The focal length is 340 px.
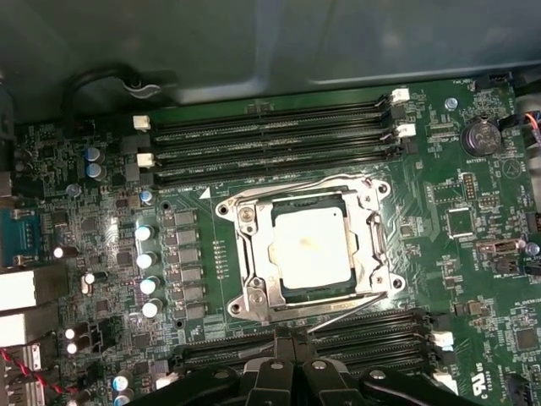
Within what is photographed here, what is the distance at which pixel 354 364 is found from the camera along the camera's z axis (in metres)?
0.185

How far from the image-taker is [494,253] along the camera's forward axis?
0.189 metres

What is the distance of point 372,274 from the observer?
0.618 ft

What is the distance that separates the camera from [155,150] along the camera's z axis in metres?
0.182

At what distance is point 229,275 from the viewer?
189 mm

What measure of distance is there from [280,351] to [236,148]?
11.2 centimetres

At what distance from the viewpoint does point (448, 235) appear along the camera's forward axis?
0.653ft

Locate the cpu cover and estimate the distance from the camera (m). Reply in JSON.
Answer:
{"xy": [365, 233], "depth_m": 0.189}

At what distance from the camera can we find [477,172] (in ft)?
0.668

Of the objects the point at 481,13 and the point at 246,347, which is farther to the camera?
the point at 246,347

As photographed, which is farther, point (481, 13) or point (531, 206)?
point (531, 206)

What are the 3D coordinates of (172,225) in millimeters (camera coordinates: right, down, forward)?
(-55, 10, 188)

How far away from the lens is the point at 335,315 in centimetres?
18.9

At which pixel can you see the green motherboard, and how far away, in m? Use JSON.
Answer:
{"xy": [473, 280], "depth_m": 0.198}

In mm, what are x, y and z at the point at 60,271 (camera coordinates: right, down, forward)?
(-113, 35, 177)

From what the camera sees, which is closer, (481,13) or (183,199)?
(481,13)

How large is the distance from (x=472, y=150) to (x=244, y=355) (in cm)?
17.9

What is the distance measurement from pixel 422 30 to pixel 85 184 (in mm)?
191

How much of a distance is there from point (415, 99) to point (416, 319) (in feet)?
0.430
